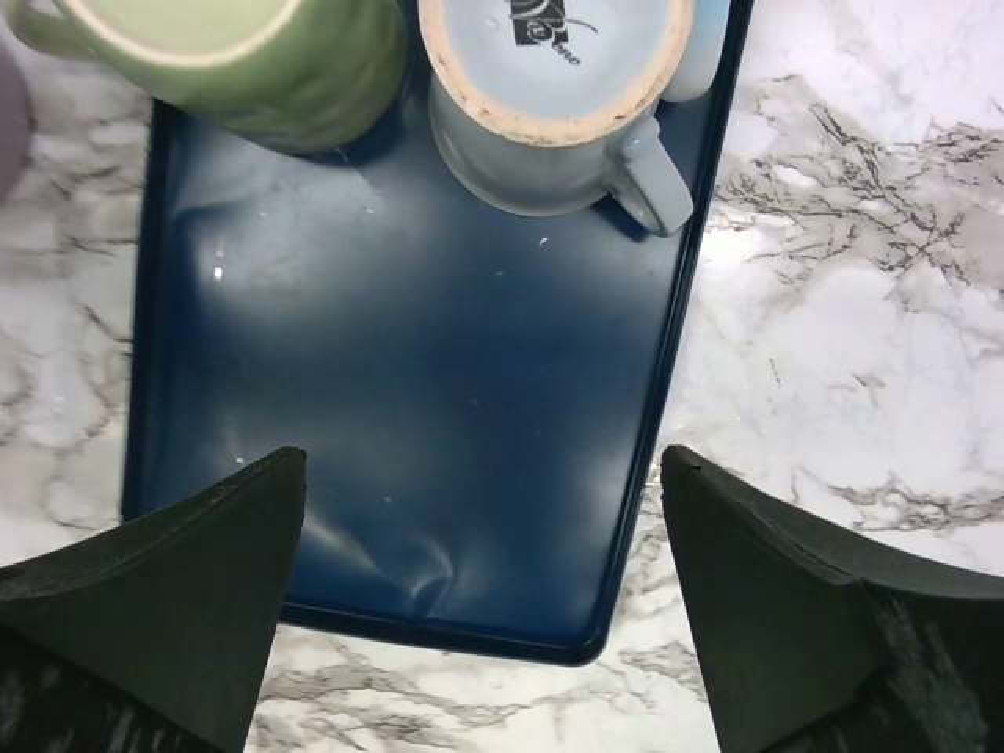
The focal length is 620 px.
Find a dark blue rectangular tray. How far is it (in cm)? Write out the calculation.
Location: (461, 356)
Endpoints: (141, 256), (677, 337)
Size in pixels = sqrt((677 - 141)^2 + (337 - 256)^2) = 542 px
Physical size: about 21.8 cm
Distance from the camera = focal length * physical size / size in pixels = 620 * 21.8 / 542 = 24.9 cm
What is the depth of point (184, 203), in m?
0.245
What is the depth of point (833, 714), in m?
0.071
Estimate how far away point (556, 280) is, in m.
0.252
